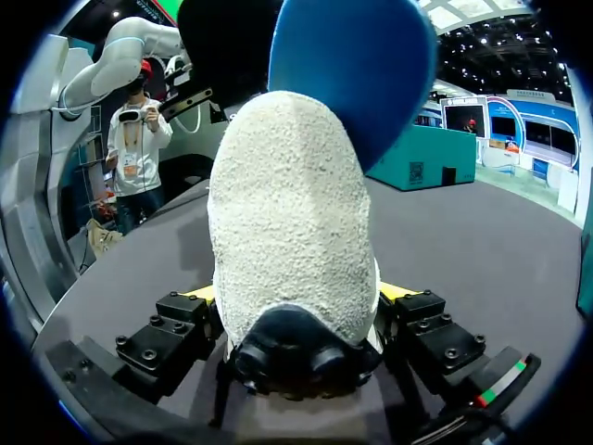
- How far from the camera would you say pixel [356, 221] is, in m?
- 0.063 meters
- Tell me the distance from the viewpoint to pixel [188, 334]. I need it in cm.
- 5.6 centimeters
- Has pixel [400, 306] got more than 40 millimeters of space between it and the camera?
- yes
